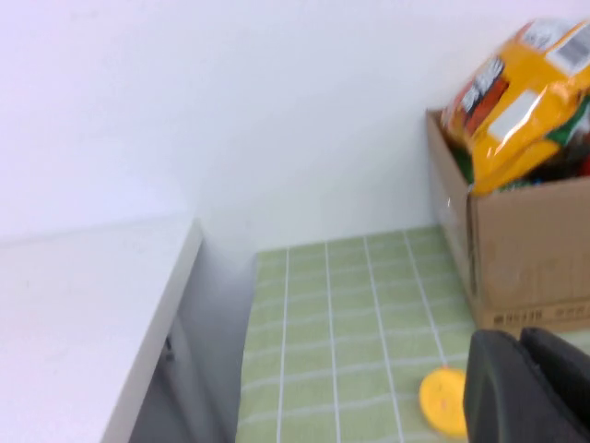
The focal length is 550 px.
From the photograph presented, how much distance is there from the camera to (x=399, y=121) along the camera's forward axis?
0.658 metres

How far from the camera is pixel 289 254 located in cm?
73.2

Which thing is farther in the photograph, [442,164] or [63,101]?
[63,101]

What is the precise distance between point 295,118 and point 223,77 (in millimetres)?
96

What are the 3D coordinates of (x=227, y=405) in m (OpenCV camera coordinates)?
(-0.103, 0.283, 0.895)

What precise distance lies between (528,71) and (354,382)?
30.5 cm

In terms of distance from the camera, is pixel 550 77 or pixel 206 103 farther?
pixel 206 103

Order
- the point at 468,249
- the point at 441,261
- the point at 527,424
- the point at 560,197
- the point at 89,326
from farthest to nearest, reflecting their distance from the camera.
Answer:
the point at 441,261, the point at 89,326, the point at 468,249, the point at 560,197, the point at 527,424

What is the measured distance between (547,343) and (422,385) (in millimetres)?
364

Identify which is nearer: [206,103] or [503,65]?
[503,65]

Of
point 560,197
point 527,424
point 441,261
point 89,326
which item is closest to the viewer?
point 527,424

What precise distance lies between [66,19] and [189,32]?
13.8 centimetres

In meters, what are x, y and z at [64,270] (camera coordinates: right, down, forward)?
(-0.274, 0.051, 0.676)

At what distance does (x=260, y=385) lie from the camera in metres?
0.532

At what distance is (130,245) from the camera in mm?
704

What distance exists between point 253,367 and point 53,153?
1.256 ft

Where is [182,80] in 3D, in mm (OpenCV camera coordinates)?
(-127, -173, 651)

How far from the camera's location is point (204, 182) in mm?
712

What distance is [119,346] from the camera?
1.713ft

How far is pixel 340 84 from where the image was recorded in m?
0.641

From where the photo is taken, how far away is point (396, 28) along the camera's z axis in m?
0.608

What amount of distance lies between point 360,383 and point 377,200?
0.274 m

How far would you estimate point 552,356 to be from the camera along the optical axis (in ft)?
0.317
